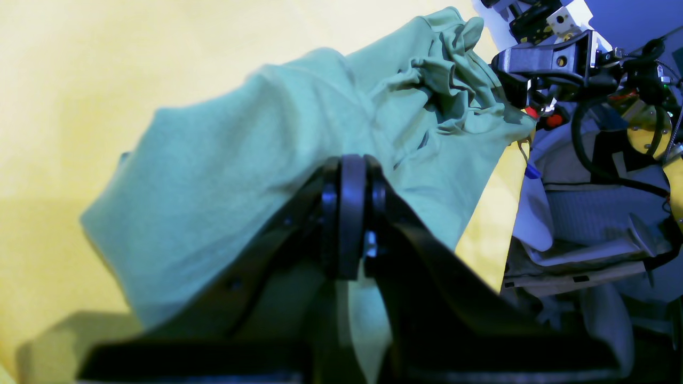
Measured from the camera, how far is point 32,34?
0.11 metres

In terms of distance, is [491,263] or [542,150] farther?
[542,150]

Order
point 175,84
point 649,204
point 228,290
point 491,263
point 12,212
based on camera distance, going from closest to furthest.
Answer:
point 228,290 < point 12,212 < point 175,84 < point 491,263 < point 649,204

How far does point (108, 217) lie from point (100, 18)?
0.09 m

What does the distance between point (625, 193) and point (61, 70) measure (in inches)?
56.70

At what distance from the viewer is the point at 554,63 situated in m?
0.32

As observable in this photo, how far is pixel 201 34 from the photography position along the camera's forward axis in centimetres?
14.9

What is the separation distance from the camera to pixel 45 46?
107 millimetres

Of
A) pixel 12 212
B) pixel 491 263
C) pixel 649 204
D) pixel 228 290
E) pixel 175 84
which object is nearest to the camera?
pixel 228 290

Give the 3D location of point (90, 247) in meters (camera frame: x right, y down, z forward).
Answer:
(-0.095, 0.019, 0.106)

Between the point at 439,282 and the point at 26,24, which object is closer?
the point at 439,282

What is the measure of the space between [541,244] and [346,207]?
1252 mm

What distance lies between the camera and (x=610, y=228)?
3.367 ft

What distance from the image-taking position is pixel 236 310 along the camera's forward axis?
0.06 meters

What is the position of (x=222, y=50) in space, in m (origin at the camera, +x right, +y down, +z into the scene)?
(-0.067, -0.078, 0.155)

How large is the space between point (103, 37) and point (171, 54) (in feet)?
0.08

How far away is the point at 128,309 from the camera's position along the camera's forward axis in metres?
0.11

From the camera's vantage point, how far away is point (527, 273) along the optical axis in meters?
1.30

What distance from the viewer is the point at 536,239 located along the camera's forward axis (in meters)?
1.08

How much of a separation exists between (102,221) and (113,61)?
2.69 inches

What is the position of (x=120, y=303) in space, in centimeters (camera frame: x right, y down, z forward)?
(-8.4, 4.0, 10.6)

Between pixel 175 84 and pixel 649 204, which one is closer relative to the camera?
pixel 175 84

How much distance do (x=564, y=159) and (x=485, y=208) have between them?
4.072 ft
